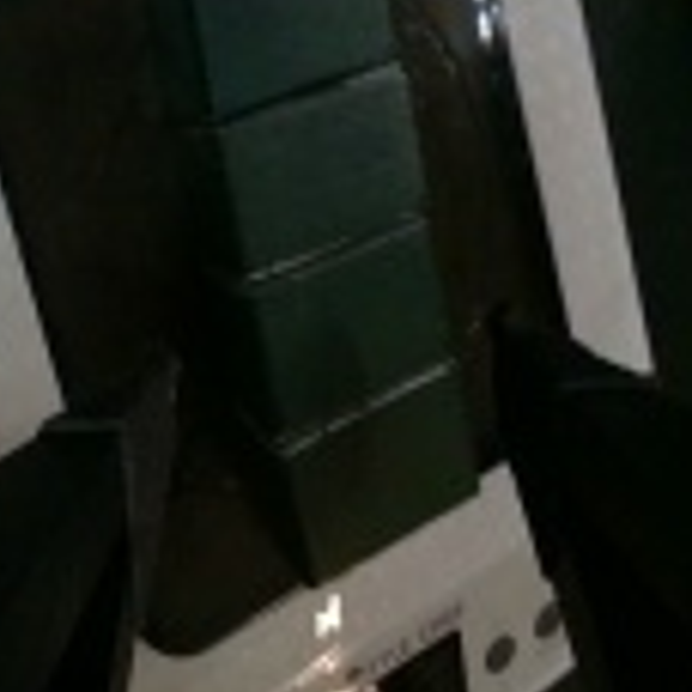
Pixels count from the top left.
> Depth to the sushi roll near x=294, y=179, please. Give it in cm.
16.5 centimetres
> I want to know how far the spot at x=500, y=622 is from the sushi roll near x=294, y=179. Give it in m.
0.114 metres
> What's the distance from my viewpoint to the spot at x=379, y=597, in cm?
22.3 centimetres
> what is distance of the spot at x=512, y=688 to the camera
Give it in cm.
24.6 centimetres
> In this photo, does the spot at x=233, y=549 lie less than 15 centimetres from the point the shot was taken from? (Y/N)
N
